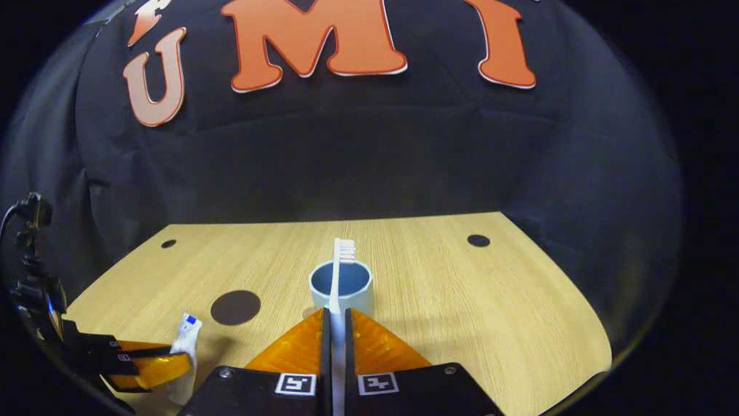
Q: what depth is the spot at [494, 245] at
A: Roughly 0.425 metres from the viewpoint.
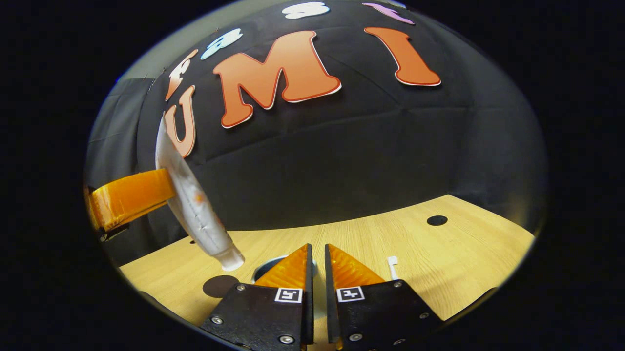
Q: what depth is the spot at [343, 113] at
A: Roughly 0.345 metres from the viewpoint.
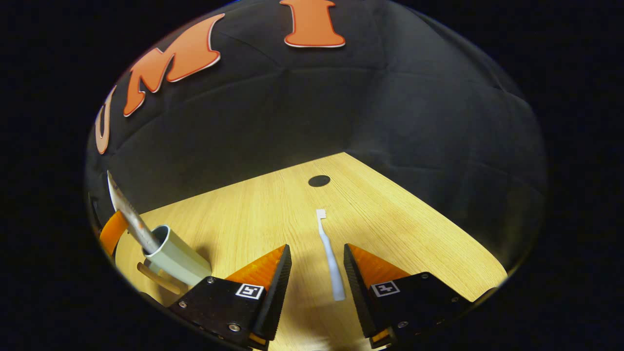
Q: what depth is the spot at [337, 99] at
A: Roughly 0.317 metres from the viewpoint.
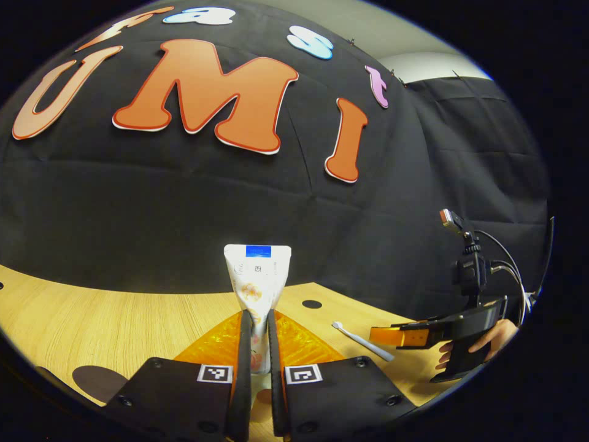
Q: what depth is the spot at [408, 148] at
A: Roughly 0.743 metres from the viewpoint.
